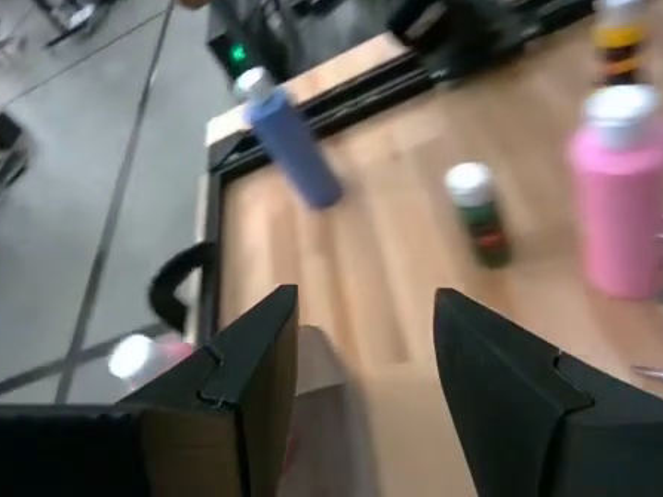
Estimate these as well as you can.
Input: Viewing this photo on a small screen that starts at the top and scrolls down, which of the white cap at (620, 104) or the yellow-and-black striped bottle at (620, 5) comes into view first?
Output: The yellow-and-black striped bottle
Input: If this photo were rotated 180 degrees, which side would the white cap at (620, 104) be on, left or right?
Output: Left
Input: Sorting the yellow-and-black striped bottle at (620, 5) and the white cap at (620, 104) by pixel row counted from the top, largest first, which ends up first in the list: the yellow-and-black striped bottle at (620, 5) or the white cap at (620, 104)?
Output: The white cap
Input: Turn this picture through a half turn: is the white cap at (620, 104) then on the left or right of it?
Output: Left
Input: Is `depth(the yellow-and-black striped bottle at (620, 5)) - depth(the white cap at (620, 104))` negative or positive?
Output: Positive
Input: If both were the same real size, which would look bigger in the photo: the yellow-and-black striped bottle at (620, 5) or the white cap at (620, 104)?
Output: The white cap
